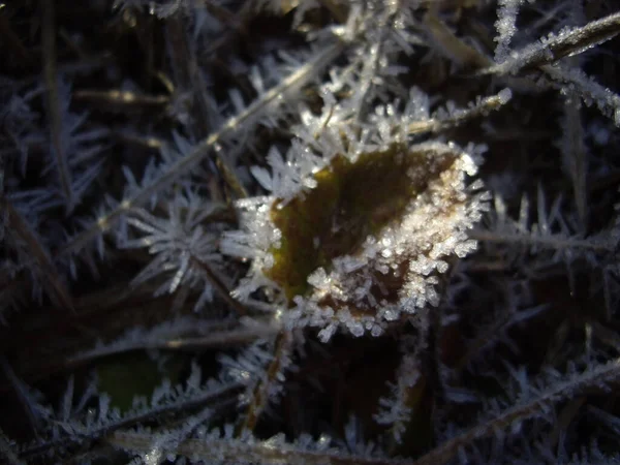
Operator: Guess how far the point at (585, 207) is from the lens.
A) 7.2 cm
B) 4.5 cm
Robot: A
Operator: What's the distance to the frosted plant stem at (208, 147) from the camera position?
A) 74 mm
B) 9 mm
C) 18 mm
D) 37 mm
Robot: A
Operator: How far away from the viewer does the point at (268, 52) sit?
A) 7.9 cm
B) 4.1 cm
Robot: A
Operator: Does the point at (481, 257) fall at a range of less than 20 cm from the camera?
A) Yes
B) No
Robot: A
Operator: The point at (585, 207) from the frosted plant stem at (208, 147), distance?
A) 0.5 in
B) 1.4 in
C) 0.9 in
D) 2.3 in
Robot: B
